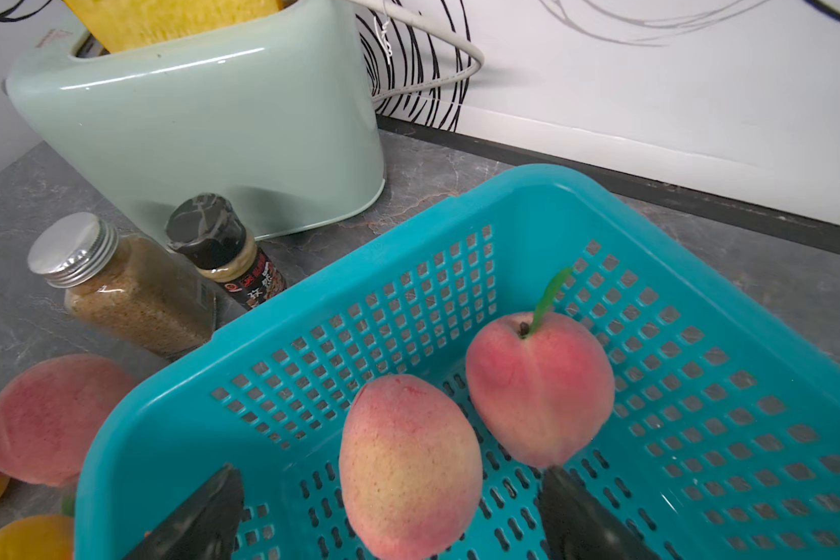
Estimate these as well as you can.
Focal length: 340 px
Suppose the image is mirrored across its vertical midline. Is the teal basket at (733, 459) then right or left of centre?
left

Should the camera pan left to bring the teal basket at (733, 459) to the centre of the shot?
no

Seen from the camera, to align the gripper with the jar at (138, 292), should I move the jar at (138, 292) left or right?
right

